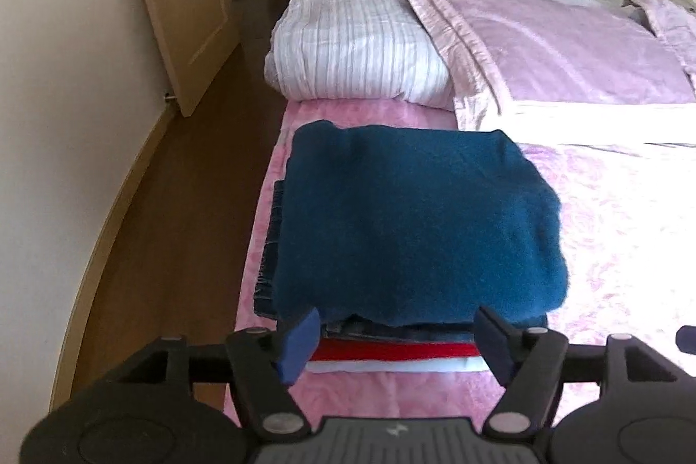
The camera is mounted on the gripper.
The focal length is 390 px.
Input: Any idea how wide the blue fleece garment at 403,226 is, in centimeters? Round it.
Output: 26 cm.
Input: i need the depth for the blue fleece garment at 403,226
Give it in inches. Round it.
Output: 14 in.
